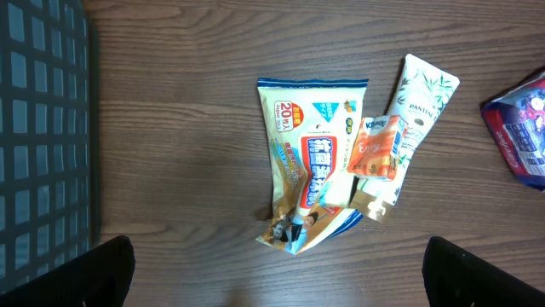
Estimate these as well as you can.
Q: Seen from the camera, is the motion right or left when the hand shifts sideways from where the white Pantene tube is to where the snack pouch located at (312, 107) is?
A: left
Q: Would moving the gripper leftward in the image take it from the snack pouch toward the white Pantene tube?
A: no
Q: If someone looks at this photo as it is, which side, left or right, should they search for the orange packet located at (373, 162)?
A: right
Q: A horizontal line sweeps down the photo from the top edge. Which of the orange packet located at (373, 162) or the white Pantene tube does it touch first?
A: the white Pantene tube
